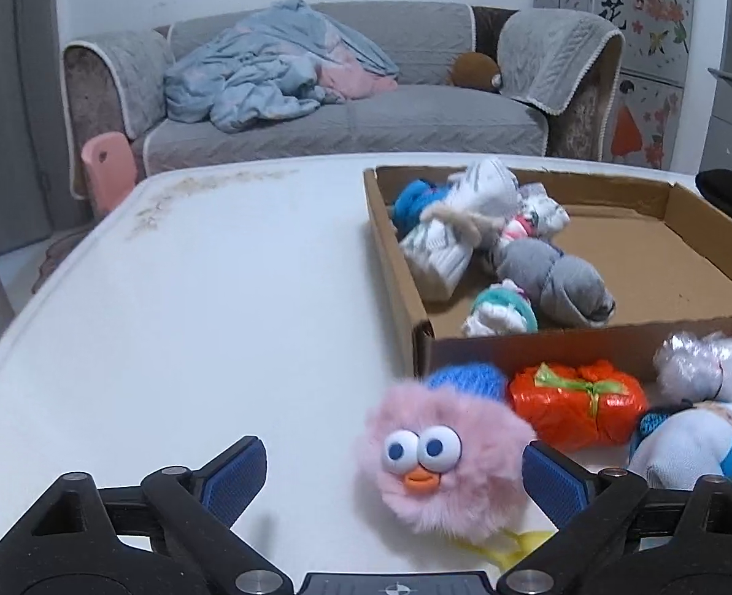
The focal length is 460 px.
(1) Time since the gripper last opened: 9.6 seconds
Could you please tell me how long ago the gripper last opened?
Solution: 9.6 seconds ago.
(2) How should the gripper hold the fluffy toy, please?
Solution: Gently, around its soft body.
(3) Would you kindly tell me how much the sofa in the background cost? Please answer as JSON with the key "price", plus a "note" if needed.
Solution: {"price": null, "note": "The photo can't show what the sofa cost."}
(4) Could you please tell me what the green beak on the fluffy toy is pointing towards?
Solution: The beak is orange, not green.
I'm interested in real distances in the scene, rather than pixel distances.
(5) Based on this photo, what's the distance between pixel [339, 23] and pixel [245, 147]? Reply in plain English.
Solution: The 3D distance between pixel [339, 23] and pixel [245, 147] comes to 74.7 centimetres.
